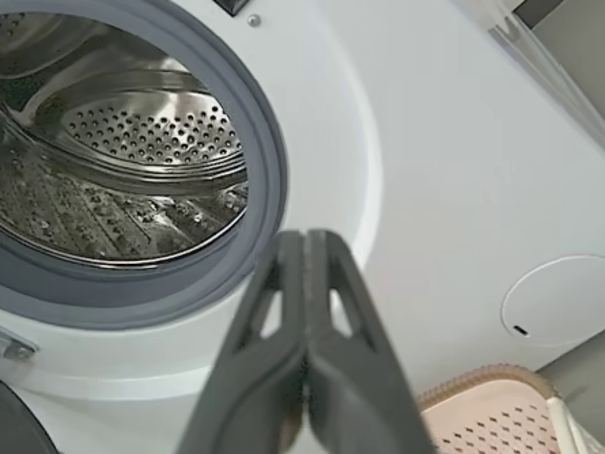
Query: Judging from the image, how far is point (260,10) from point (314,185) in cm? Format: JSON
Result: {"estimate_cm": 15.0}
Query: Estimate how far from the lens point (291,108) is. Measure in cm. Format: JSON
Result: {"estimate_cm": 50.1}
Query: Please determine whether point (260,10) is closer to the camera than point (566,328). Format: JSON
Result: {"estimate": true}
